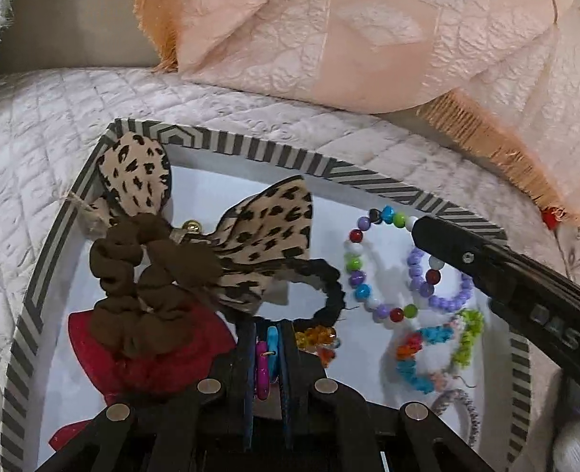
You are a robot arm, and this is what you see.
[request] What distance is there between the spot at pixel [237, 391] and the spot at pixel [44, 273]? [cm] Answer in JSON.
[reply] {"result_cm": 11.3}
[request] please estimate depth for the spot at pixel [237, 391]
[cm] Answer in JSON.
[reply] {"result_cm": 7.5}
[request] Which is at a greater distance from the camera, the spot at pixel [44, 273] or the spot at pixel [174, 110]? Answer in JSON.
[reply] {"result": "spot at pixel [174, 110]"}
[request] So how far away from us is the spot at pixel [111, 185] in this picture? [cm] Answer in JSON.
[reply] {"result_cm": 14.2}
[request] Need depth of the spot at pixel [61, 105] from the camera. [cm] Answer in JSON.
[reply] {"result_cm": 20.2}
[request] Who is nearer to the camera, the spot at pixel [306, 471] or the spot at pixel [321, 380]? Answer in JSON.
[reply] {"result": "spot at pixel [321, 380]"}
[request] How far is the spot at pixel [61, 105] away from the spot at pixel [174, 110]? [cm] Answer in JSON.
[reply] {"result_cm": 12.4}
